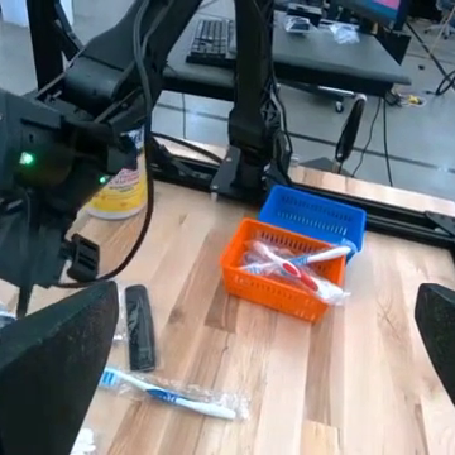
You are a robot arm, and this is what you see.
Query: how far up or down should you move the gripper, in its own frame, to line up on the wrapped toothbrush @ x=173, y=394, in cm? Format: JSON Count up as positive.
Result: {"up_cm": -25.5}
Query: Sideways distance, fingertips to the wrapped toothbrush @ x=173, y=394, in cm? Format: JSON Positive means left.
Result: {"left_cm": 6.9}
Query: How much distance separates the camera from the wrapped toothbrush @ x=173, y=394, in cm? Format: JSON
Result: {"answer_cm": 42.6}
